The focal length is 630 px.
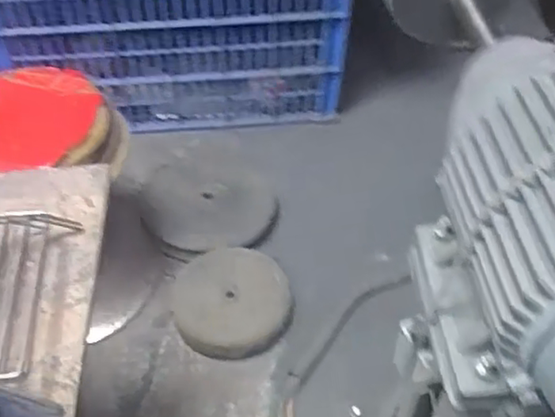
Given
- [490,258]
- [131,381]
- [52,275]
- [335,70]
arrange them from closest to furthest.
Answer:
[490,258], [52,275], [131,381], [335,70]

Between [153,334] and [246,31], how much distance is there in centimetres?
70.8

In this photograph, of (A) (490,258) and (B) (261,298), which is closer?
(A) (490,258)

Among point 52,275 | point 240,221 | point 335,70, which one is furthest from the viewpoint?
point 335,70

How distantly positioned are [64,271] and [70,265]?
0.036 ft

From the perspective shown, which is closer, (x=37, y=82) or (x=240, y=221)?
(x=37, y=82)

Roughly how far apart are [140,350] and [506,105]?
2.721ft

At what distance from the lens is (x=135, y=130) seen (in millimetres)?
1576

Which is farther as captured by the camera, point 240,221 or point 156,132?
point 156,132

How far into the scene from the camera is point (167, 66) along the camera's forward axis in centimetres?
149.6

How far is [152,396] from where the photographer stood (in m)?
1.106

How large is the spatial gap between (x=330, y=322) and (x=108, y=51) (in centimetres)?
78.9

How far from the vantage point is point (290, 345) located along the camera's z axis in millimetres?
1143

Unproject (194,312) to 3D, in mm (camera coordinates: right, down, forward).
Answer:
(-154, 193, 1173)

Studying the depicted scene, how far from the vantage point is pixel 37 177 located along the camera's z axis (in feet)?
2.387

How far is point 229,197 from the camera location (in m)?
1.369

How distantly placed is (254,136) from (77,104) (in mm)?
551

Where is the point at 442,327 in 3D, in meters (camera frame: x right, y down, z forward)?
(0.153, 0.110, 0.590)

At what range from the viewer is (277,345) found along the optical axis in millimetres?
1141

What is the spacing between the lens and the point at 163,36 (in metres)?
1.420

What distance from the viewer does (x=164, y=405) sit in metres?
1.097

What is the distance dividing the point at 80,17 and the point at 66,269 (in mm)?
886

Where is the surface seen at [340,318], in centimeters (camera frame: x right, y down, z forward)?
(11.7, 20.5, 118.9)
